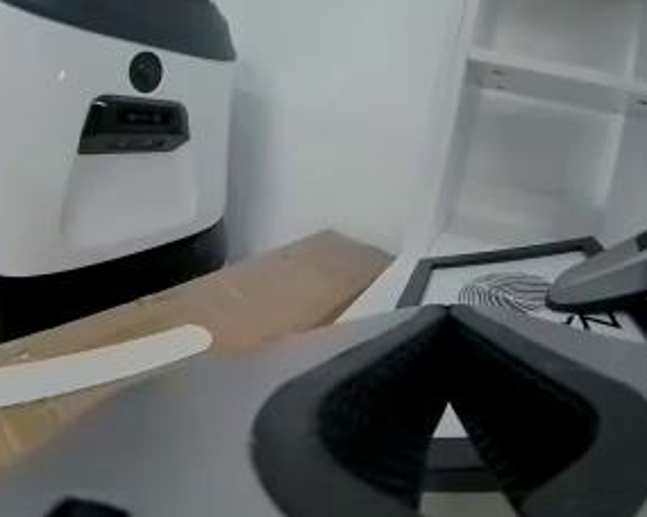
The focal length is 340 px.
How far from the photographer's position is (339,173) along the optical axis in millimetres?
709

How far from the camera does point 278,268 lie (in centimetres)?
51.3

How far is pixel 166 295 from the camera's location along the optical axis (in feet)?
1.339

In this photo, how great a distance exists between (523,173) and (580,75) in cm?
28.1

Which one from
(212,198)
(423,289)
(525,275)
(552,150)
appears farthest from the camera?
(212,198)

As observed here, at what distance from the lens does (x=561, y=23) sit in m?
0.386

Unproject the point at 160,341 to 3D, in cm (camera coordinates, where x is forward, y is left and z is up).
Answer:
(34.4, 15.4, -8.2)

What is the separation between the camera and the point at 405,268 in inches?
14.86

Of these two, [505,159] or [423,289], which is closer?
[423,289]

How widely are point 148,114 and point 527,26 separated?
62.2 cm

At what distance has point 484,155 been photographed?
529 mm

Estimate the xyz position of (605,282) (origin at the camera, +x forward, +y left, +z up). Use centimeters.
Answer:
(14.1, -13.8, -2.2)

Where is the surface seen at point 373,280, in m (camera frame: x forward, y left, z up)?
(0.528, -0.073, -0.033)

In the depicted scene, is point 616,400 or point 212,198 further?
point 212,198

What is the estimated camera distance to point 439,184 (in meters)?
0.354

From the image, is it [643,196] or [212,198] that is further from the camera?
[212,198]

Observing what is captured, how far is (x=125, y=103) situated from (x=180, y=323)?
27.4 cm

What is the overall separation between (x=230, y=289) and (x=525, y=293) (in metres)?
0.343

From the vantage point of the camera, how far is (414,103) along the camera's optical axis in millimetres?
579

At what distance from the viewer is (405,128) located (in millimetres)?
604

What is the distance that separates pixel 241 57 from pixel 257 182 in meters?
0.310

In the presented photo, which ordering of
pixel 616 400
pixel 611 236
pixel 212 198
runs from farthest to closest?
pixel 212 198 > pixel 611 236 > pixel 616 400

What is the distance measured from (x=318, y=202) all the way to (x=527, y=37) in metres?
0.543
